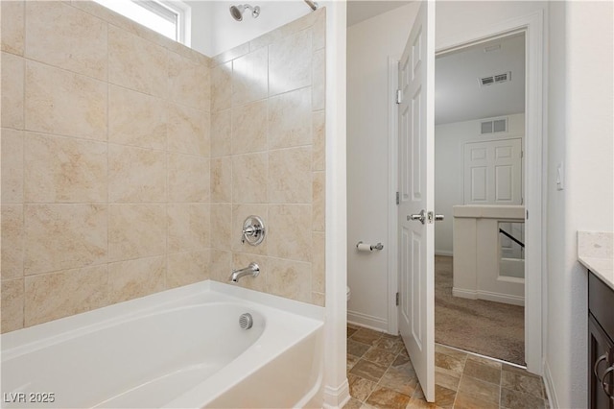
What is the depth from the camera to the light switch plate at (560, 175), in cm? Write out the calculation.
Edges: (559, 164), (560, 190)
Actual size across the line of sight ~ 11.8 cm
Size in the image = sqrt((560 - 559)**2 + (190 - 164)**2) = 26 px
Focal length ~ 300 px
Distance from the camera = focal length * actual size / size in the image = 300 * 11.8 / 26 = 136.2 cm
